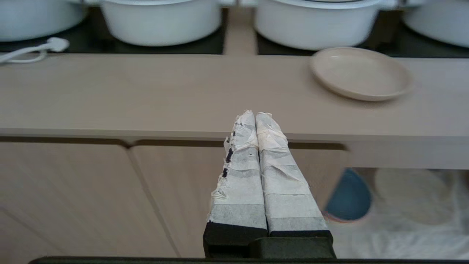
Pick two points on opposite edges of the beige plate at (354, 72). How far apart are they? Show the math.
Real span: about 19.6 cm
Opposite edges: (310, 64), (411, 84)
Span in pixels = sqrt((411 - 310)^2 + (84 - 64)^2) = 103 px
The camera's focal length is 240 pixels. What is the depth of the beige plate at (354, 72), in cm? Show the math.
Distance from the camera = focal length * real span / span in pixels = 240 * 19.6 / 103 = 45.7 cm
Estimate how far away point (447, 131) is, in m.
0.387
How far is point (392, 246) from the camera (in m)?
0.723
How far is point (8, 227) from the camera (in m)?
0.669
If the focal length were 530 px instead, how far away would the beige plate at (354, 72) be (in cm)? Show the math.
Distance from the camera = focal length * real span / span in pixels = 530 * 19.6 / 103 = 100.9 cm
